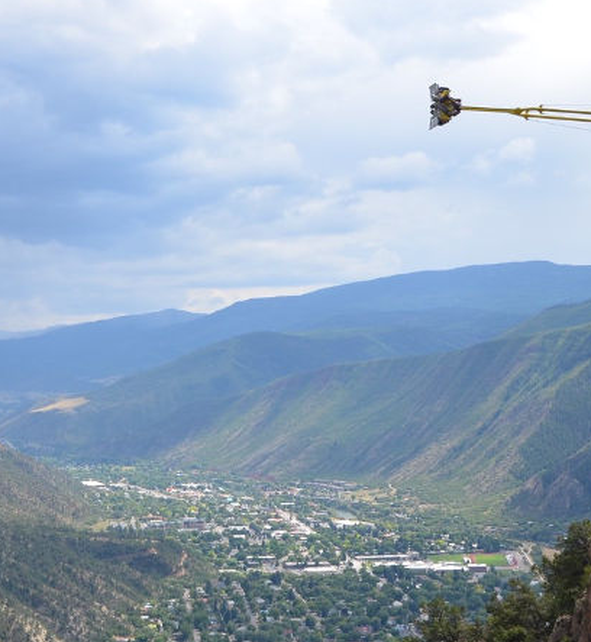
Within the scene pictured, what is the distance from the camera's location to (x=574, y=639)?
106 ft

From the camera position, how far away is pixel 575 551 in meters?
39.0

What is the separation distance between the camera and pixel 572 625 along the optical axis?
32.4m

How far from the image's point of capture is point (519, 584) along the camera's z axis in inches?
1584

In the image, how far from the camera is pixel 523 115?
4079 centimetres

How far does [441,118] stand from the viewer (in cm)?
3670

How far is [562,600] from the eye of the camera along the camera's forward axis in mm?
36455

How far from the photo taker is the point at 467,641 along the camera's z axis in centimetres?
4091
